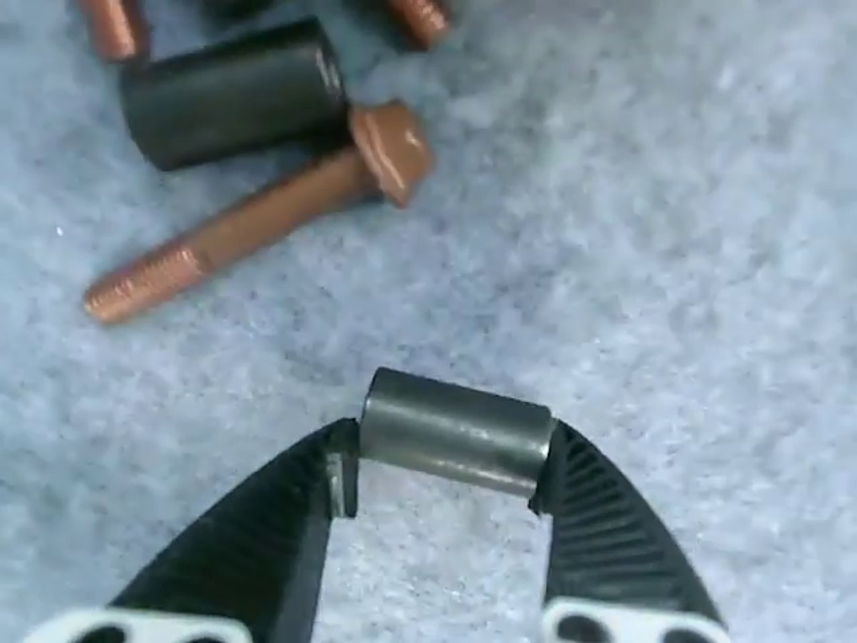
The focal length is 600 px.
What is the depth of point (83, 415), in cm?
13.8
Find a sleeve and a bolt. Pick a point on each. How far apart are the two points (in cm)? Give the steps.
Sleeve: at (455, 432), depth ~ 11.0 cm
Bolt: at (256, 221), depth ~ 11.1 cm
Offset across the image ~ 5.3 cm
Depth offset = 11.1 - 11.0 = 0.1 cm
Straight-line distance = sqrt(offset across the image**2 + depth offset**2) = sqrt(5.3**2 + 0.1**2) = 5.3 cm
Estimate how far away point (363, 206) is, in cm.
12.0
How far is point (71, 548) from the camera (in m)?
0.151
